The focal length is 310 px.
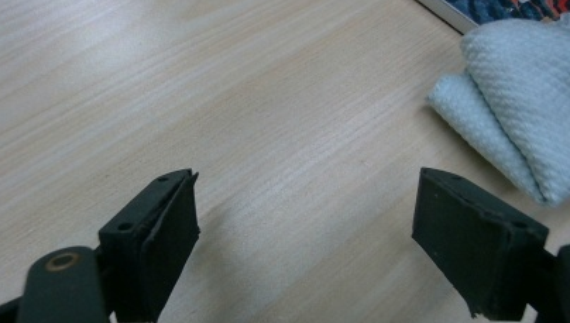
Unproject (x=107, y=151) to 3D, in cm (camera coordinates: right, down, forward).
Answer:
(-7.3, -0.4, 12.5)

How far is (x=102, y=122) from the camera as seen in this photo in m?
0.131

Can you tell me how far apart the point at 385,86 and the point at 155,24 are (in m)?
0.118

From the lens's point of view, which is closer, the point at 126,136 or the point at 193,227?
the point at 193,227

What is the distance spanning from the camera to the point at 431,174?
0.086 meters

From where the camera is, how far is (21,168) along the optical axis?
12.2 centimetres

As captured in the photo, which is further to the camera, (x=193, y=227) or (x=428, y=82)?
(x=428, y=82)

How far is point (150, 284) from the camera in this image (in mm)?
63

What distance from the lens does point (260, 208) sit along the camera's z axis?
11.5 cm

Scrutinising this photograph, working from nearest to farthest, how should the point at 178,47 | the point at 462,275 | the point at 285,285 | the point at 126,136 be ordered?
the point at 462,275 → the point at 285,285 → the point at 126,136 → the point at 178,47

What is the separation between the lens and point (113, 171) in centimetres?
12.2

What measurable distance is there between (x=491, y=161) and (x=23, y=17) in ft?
0.752

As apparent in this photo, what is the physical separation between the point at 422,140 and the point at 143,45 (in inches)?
5.39

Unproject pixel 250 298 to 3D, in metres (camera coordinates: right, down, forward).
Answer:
(-0.012, 0.046, 0.102)

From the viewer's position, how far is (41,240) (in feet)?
0.362

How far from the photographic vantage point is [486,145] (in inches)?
4.42

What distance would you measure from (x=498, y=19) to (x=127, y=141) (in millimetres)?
177

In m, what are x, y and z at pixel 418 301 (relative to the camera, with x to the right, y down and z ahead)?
(0.044, 0.047, 0.102)

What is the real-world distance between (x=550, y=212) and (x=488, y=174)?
24mm

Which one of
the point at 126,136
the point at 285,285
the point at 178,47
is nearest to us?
the point at 285,285

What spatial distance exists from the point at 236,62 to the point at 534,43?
11.5 centimetres

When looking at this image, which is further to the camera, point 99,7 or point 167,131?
point 99,7

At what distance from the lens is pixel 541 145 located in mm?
98
